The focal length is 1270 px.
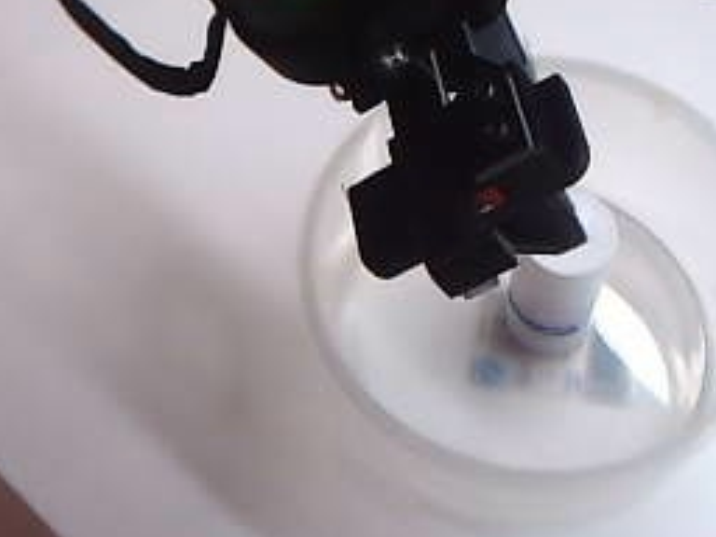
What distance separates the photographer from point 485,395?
460 millimetres

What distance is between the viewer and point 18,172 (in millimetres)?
512

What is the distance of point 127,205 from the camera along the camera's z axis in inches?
19.78

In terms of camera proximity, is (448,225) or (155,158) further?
(155,158)

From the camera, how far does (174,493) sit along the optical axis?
0.449 m

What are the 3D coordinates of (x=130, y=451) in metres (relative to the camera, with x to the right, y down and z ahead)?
(-0.081, 0.065, 0.456)

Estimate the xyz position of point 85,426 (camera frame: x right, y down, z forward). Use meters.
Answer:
(-0.097, 0.056, 0.461)

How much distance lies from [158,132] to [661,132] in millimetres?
204

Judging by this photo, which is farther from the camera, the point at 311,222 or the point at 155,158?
the point at 155,158

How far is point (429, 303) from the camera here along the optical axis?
18.78 inches

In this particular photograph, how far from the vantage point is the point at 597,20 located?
53.2cm

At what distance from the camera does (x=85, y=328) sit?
0.479 metres

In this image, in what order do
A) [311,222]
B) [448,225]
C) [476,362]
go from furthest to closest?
[476,362]
[311,222]
[448,225]

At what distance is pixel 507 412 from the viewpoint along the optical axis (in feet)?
1.497

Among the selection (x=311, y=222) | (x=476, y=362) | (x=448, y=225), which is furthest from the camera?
(x=476, y=362)

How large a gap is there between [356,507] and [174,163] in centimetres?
15.9

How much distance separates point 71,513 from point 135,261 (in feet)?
0.324

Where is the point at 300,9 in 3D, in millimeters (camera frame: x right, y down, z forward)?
(-13, -57, 277)

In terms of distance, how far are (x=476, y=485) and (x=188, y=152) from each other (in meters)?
0.178

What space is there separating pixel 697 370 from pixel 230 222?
0.609ft

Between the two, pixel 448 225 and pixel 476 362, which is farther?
pixel 476 362

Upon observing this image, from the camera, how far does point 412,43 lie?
11.30 inches

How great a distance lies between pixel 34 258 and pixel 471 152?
0.850ft
